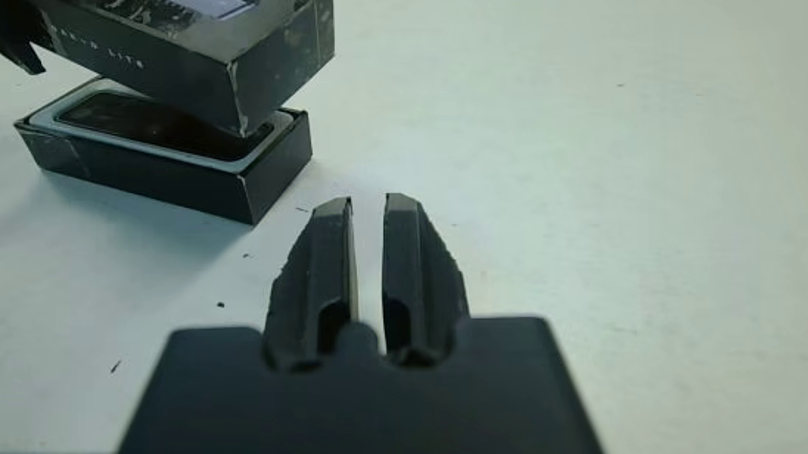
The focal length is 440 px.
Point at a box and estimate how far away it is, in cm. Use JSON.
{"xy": [179, 174], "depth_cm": 15.5}
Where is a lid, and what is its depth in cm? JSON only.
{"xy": [162, 2], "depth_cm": 13.7}
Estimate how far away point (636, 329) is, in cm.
12.7
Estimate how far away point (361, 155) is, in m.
0.192
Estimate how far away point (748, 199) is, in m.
0.168
